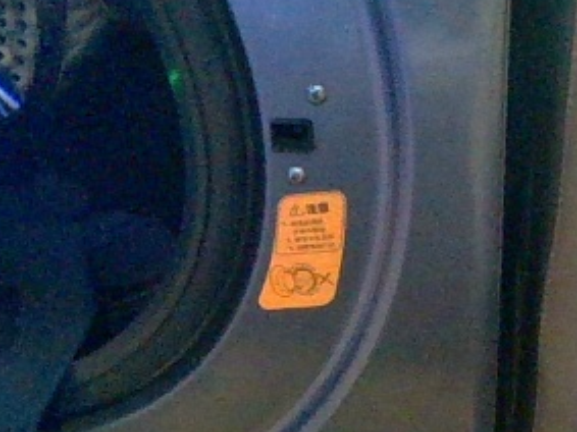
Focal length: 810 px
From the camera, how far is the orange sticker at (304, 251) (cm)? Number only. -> 37.4
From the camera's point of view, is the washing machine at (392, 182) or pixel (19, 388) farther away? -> pixel (19, 388)
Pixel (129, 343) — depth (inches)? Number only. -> 17.2
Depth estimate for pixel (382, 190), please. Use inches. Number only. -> 13.8
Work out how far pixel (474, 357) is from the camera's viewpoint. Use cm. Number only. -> 38.6
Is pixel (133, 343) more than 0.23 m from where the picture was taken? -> yes
